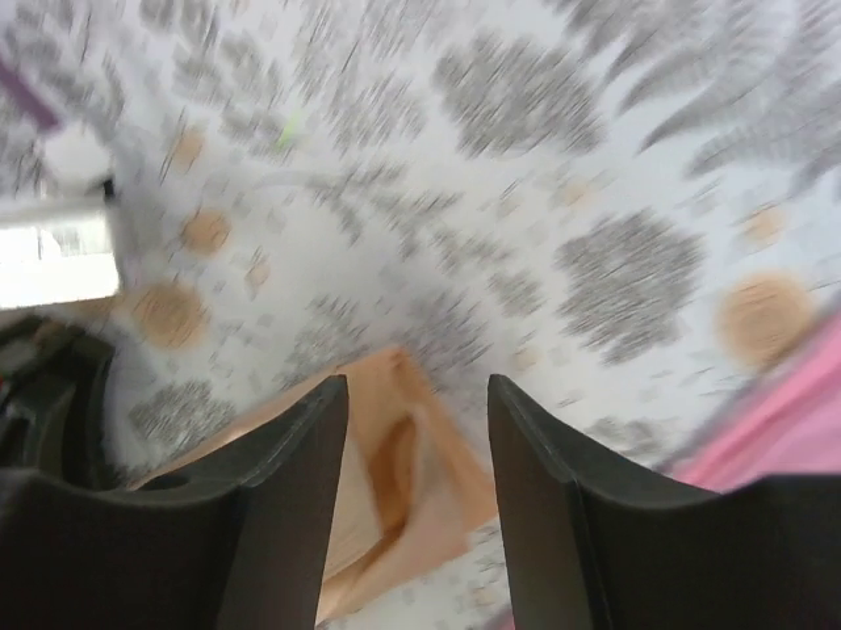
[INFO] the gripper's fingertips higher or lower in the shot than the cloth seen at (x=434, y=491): higher
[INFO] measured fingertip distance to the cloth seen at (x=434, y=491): 56mm
